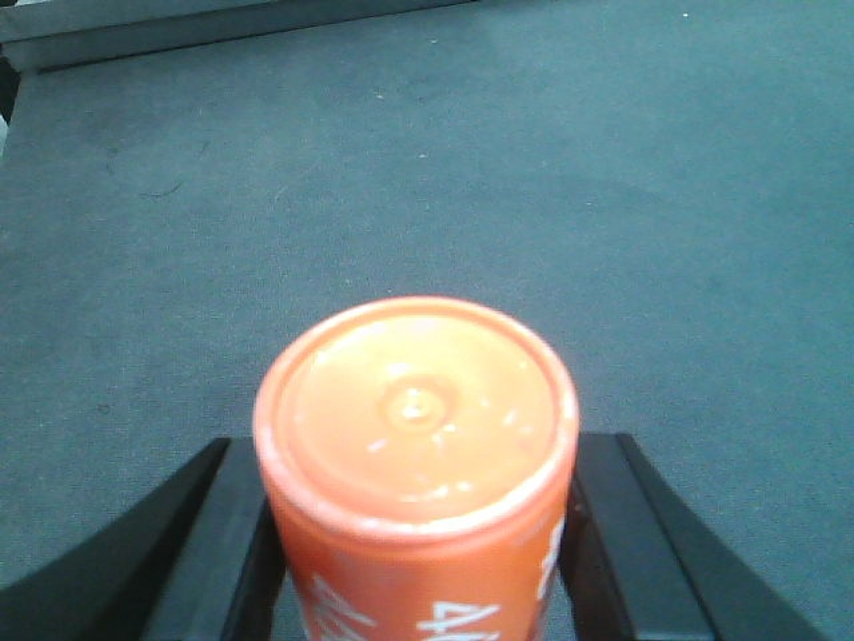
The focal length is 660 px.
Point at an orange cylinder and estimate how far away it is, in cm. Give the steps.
Position in the image: (416, 419)
Edge pixels: (260, 468), (571, 468)
Span in pixels = 571 - 260 = 311 px
Actual span ≈ 4.1 cm
Depth = focal length * actual span / span in pixels = 660 * 4.1 / 311 = 8.7 cm
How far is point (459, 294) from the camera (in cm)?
54.3
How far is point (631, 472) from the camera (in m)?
0.096
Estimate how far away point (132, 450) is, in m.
0.467
